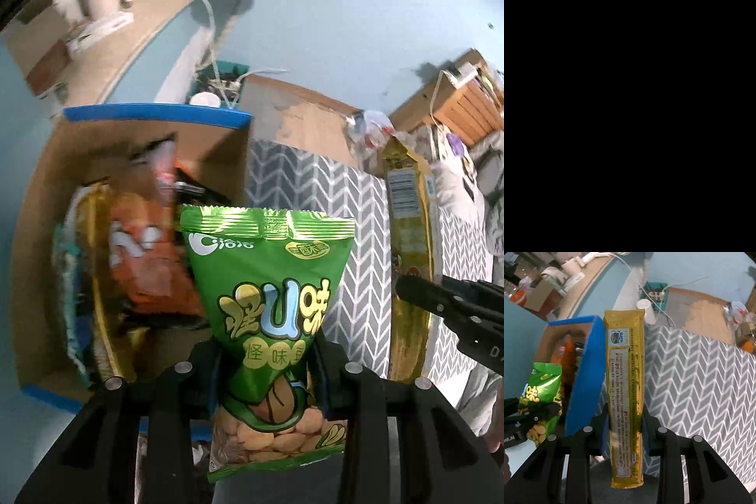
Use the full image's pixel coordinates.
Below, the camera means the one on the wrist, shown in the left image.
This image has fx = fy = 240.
What's the depth of the open blue cardboard box near column 151, row 112 in this frame?
The distance between the lens and the open blue cardboard box near column 151, row 112 is 0.199 m.

What depth would a depth sensor at the camera report for the yellow pack near column 409, row 248?
Seen from the camera, the yellow pack near column 409, row 248 lies at a depth of 0.149 m.

How far off is the green snack bag near column 271, row 294 from whoever took this picture?
The z-distance from the camera to the green snack bag near column 271, row 294 is 0.082 m.

Going by depth from the camera, is pixel column 163, row 379 the nearer one relative to pixel column 174, row 227?
yes

Next, the distance between the open blue cardboard box near column 151, row 112 and pixel column 313, row 131.
Going straight from the open blue cardboard box near column 151, row 112 to pixel column 313, row 131 covers 1.225 m.

